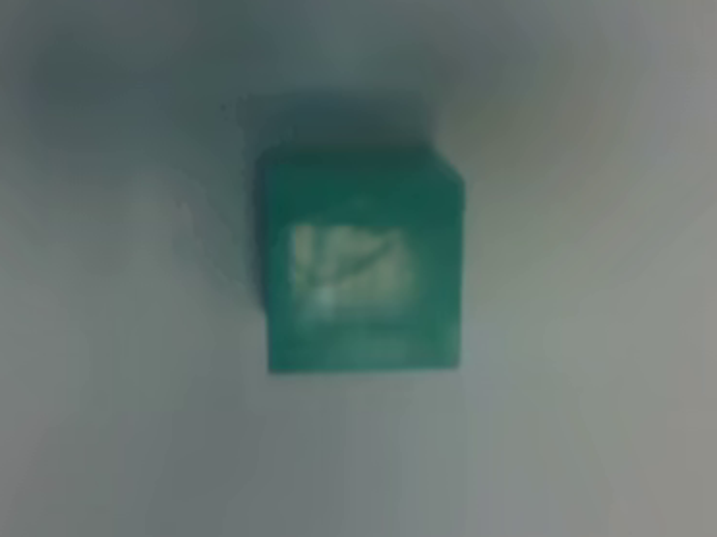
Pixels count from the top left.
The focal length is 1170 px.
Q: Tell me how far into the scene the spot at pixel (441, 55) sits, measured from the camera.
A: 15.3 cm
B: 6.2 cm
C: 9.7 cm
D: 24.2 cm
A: D
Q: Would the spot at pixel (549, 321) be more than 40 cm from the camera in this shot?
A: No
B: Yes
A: A
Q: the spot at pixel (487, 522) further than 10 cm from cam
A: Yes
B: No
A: A
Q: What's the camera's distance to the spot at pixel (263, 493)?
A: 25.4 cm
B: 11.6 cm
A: A
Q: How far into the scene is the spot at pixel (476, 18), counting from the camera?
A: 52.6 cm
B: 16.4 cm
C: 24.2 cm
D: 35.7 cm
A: C
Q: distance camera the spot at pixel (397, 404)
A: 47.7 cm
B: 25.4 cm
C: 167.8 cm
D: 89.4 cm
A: B
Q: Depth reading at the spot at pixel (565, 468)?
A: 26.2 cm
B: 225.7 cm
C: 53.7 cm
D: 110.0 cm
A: A
